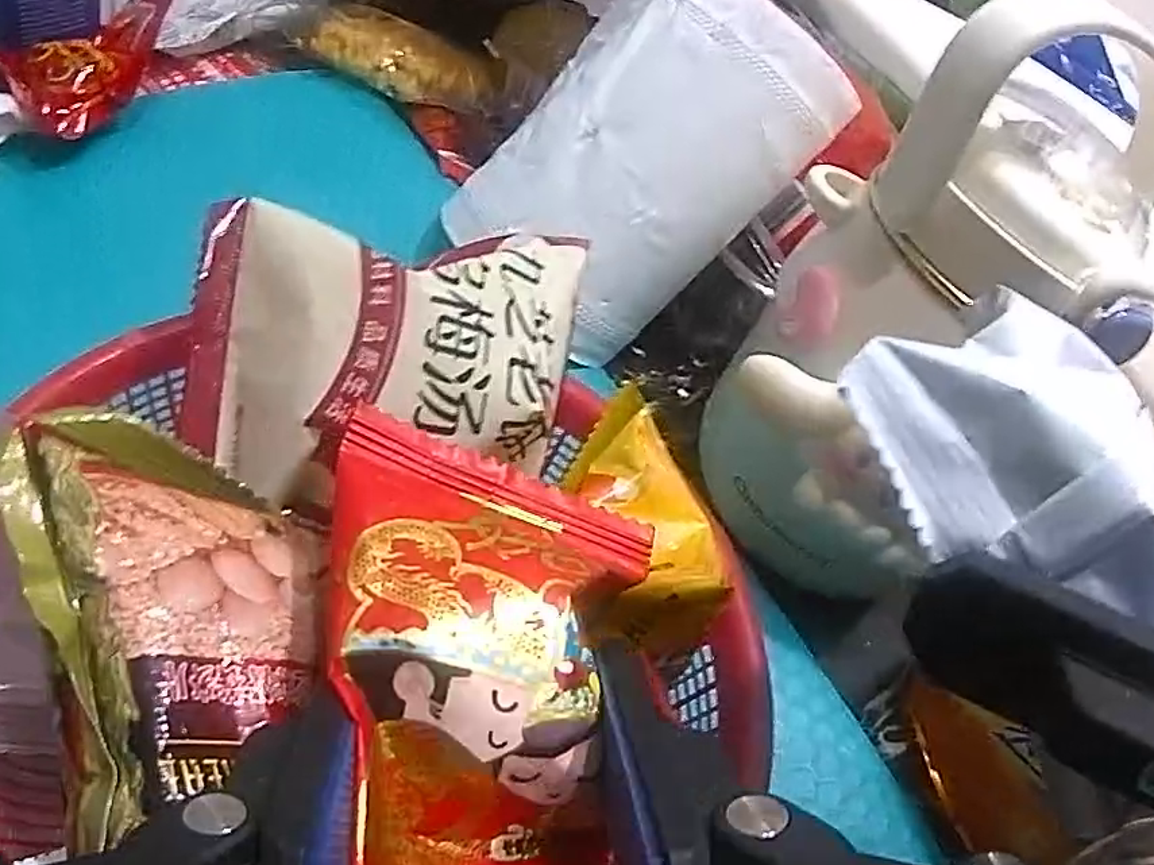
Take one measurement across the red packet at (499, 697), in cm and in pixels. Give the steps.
Real size ≈ 3.4 cm
Endpoints: (334, 683), (598, 706)
Size in the image = √((598 − 334)² + (706 − 683)²) = 265 px
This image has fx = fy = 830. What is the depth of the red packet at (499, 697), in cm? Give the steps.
Depth = focal length × real size / size in the image = 830 × 3.4 / 265 = 10.6 cm
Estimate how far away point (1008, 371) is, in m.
0.088
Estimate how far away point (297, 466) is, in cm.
14.0
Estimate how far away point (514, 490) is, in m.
0.127
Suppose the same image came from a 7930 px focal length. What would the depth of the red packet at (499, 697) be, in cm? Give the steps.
Depth = focal length × real size / size in the image = 7930 × 3.4 / 265 = 101.7 cm
